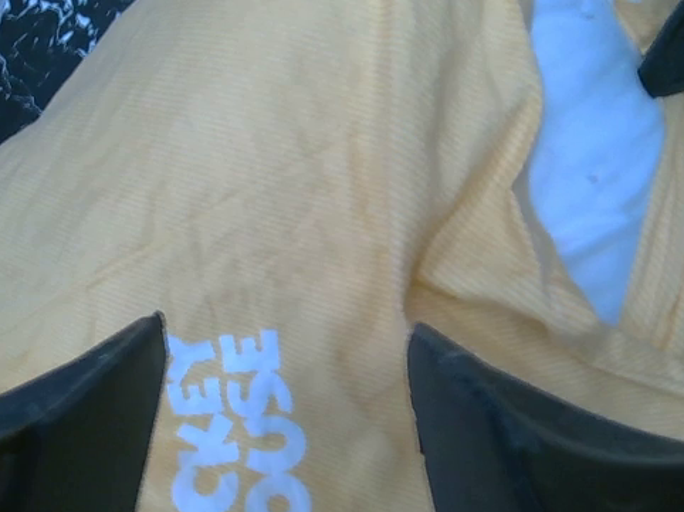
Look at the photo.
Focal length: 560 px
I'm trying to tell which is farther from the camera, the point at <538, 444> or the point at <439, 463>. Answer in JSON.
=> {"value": "point at <439, 463>"}
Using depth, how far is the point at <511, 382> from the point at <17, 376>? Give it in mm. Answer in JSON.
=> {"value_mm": 234}
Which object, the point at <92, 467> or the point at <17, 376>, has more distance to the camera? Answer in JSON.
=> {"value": "point at <17, 376>"}
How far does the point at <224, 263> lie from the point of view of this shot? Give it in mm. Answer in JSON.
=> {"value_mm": 219}
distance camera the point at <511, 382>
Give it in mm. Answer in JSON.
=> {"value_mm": 102}
